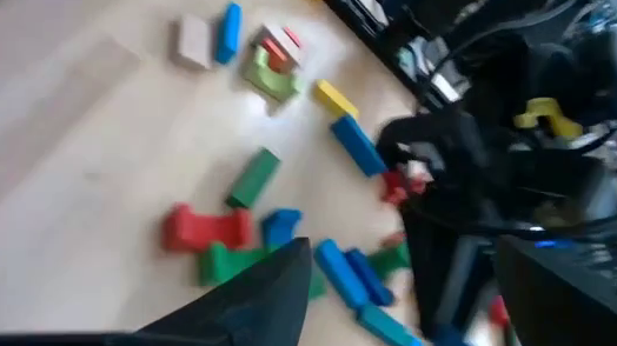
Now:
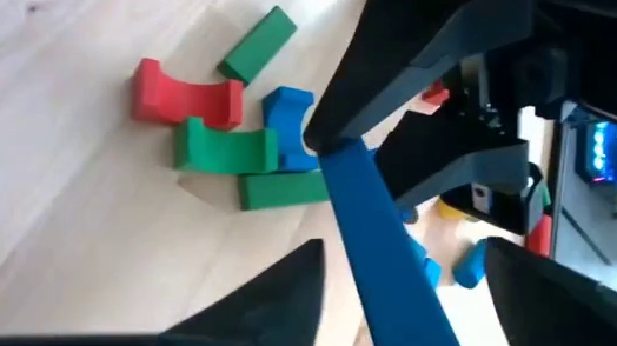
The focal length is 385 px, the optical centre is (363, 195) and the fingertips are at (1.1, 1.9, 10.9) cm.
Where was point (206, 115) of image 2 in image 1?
[223, 239]
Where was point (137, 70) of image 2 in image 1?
[170, 212]
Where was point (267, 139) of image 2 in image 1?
[270, 253]
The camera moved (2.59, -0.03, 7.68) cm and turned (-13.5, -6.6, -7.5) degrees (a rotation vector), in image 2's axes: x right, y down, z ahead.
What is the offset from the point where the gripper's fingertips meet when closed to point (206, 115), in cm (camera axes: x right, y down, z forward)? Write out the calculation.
In image 1: (223, 239)
Lens distortion: small
With the camera's turn undone = (223, 239) rotated by (13.5, 6.6, 7.5) degrees = (272, 133)
Shift in x = 272 - 206 = 66 px
Pixels from centre = 272 - 363 = -91 px
Depth = (focal length · move right - pixels from centre · move ahead) / shift = (385 · 2.59 - (-91) · 7.68) / 66 = (997.15 - (-698.88)) / 66 = 1696.03 / 66 = 25.7 cm
Right of the camera = (x - centre x) · depth / focal length = (206 - 363) · 25.7 / 385 = -10.5 cm
Down from the camera = (y - centre y) · depth / focal length = (115 - 195) · 25.7 / 385 = -5.3 cm
From the fingertips = (right, down, depth) - fingertips = (-10.5, -5.3, 25.7) - (1.1, 1.9, 10.9) = (-11.6, -7.2, 14.8) cm
If I closed now, would that point be between the fingertips? no
